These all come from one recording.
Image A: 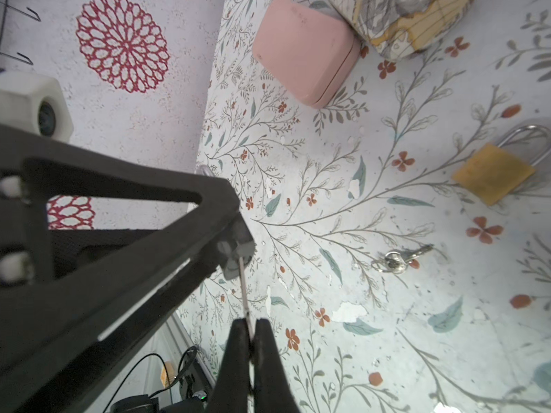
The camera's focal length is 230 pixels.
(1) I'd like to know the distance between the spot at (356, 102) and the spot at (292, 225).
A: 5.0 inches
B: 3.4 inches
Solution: A
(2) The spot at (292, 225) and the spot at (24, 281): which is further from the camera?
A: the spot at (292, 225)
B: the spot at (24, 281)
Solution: A
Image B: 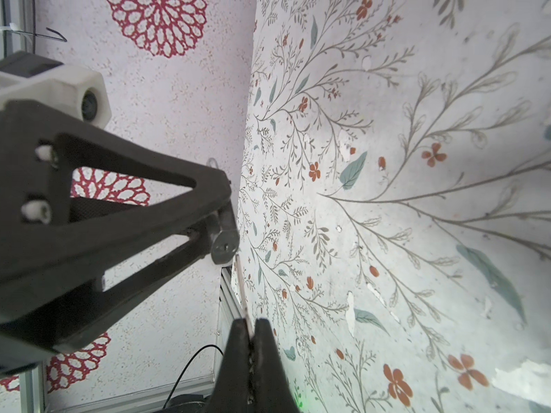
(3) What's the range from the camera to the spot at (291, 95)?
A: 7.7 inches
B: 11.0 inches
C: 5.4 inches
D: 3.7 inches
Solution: B
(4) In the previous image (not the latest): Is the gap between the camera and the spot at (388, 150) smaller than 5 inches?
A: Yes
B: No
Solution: B
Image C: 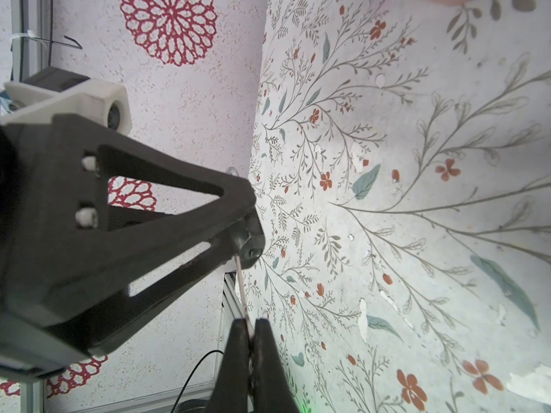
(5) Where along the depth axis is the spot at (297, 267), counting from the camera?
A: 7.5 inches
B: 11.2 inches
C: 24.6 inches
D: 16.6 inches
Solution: B
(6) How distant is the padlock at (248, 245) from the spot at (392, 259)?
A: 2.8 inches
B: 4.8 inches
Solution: B
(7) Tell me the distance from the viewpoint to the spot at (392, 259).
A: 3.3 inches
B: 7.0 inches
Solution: B
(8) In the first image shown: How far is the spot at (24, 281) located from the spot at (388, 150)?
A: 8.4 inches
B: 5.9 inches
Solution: A
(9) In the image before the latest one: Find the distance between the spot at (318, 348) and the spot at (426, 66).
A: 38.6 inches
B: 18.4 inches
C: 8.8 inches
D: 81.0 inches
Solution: C
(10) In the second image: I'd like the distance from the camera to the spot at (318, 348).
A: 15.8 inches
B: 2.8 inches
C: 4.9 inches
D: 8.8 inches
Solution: D
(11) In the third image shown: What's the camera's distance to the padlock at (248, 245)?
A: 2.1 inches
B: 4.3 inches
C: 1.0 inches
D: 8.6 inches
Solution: B
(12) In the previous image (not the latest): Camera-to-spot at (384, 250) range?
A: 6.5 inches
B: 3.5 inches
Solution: A
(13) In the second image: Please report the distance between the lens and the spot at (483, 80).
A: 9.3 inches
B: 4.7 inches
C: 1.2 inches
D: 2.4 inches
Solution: B
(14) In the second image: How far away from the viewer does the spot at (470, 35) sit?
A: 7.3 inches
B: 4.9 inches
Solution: B
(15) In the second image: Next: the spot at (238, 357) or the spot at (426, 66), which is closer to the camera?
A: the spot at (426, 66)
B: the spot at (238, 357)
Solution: B
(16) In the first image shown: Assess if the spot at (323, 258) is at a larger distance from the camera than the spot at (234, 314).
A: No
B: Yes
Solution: A
